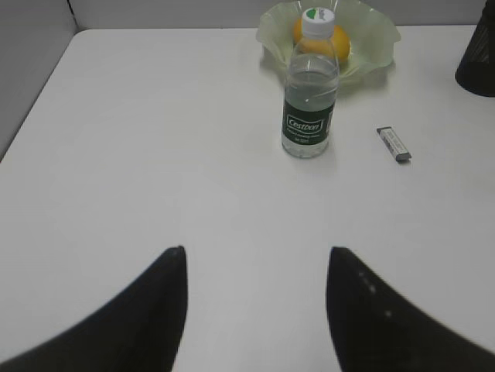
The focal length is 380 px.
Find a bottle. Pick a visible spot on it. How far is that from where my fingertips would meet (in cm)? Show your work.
Where the fingertips would meet: at (256, 285), depth ≈ 12.0 cm
Bottle: at (312, 77), depth ≈ 39.3 cm
Ahead = object depth − fingertip depth = 39.3 − 12.0 = 27.3 cm
Right of the fingertips ≈ 6.4 cm
Down from the fingertips ≈ -13.4 cm
Distance = √(ahead² + right² + down²) = √(27.3² + 6.4² + (-13.4)²) = 31.1 cm
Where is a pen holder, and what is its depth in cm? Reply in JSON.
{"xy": [475, 75], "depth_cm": 54.6}
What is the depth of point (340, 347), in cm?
10.5
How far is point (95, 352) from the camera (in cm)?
6.6
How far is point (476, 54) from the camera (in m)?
0.537
